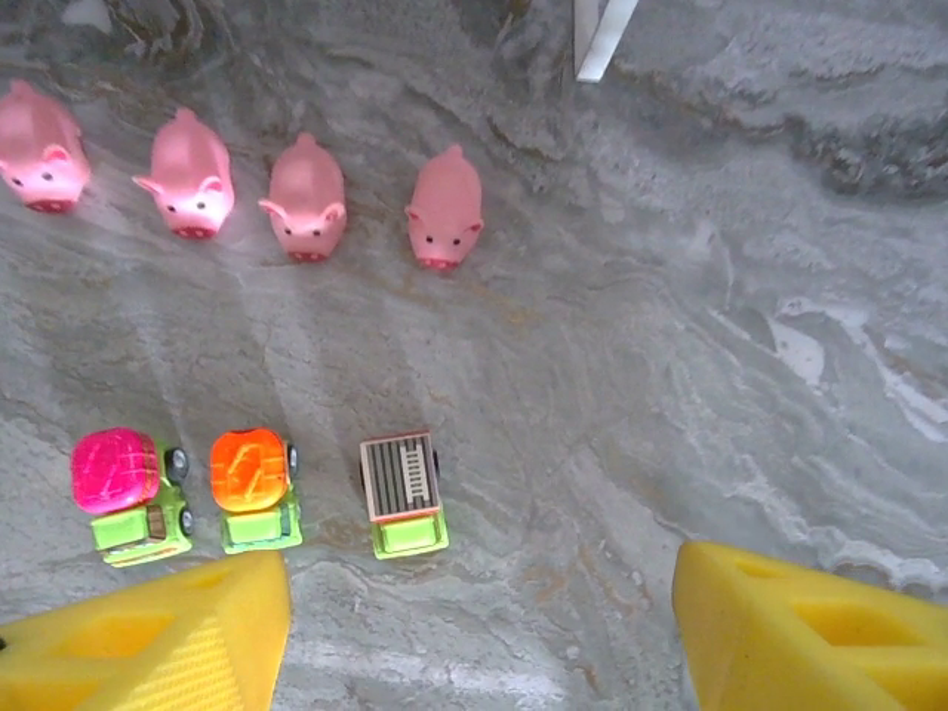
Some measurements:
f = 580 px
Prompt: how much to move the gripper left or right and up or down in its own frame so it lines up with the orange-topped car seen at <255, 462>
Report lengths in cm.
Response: 8.0 cm left, 5.1 cm down.

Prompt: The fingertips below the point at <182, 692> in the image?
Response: No.

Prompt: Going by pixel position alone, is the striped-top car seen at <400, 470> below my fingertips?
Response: No.

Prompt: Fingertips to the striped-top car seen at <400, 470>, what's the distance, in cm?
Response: Around 12.0 cm.

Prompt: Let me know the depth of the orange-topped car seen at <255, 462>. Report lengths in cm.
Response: Around 20.6 cm.

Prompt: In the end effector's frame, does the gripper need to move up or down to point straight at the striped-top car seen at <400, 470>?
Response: Down.

